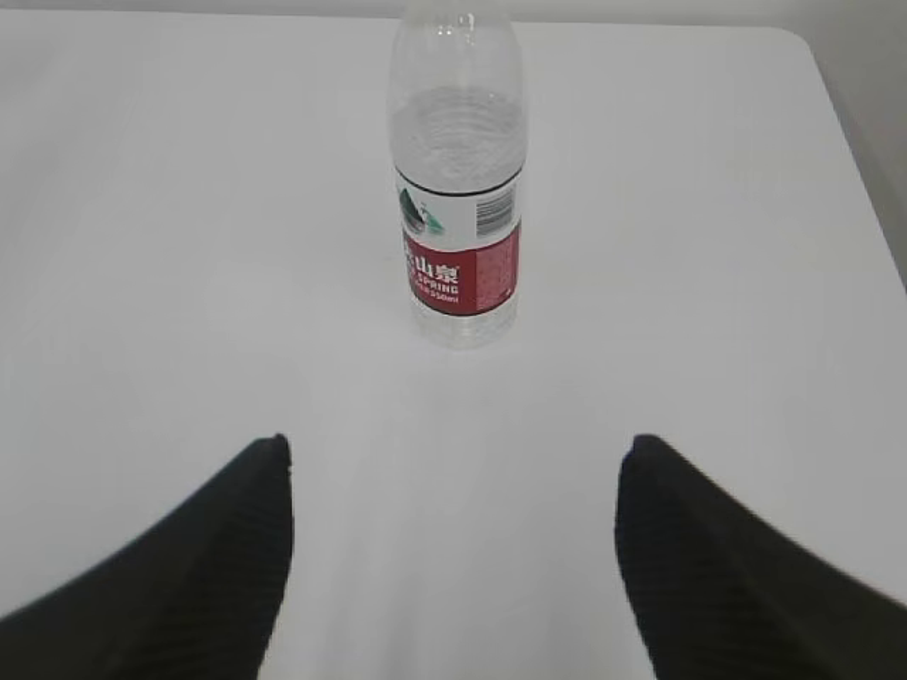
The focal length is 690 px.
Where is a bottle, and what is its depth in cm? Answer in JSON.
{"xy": [455, 95], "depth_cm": 28.2}
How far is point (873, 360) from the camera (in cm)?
39.2
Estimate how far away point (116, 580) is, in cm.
7.5
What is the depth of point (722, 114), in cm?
53.2
